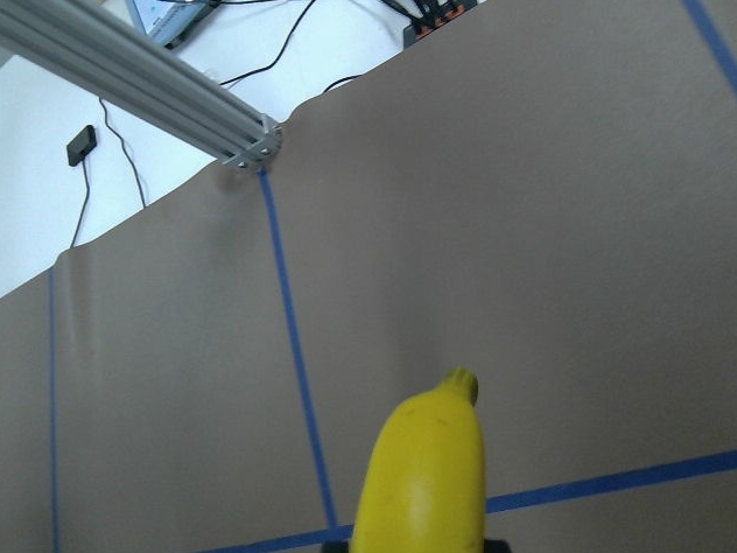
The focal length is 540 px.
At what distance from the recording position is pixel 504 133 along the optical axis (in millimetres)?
435

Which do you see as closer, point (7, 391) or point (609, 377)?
point (609, 377)

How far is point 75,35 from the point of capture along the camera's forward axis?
401 millimetres

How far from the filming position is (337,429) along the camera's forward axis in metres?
0.48

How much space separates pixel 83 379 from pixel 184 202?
278mm

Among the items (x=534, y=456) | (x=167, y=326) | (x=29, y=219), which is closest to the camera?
(x=534, y=456)

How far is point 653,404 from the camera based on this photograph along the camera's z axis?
34.3 cm

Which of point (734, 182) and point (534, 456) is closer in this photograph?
point (734, 182)

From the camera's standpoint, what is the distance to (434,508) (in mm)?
135

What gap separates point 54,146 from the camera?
3.326 feet

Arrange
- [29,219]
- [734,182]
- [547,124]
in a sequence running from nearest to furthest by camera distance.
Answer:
[734,182] → [547,124] → [29,219]

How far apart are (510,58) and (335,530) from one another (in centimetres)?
42.2

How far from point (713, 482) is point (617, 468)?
0.173 ft

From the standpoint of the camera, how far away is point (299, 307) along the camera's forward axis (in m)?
0.53

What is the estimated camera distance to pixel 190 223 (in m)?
0.65

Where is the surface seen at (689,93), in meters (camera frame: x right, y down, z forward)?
(0.218, -0.124, 0.364)

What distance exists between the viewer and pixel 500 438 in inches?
15.53

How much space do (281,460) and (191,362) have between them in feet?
0.55

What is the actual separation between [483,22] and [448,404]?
40.4cm

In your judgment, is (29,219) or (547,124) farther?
(29,219)

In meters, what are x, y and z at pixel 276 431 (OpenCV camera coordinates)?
(-0.088, 0.148, 0.515)

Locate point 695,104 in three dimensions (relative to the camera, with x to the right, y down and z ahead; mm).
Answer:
(220, -116, 360)

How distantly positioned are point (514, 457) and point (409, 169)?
25.4 centimetres
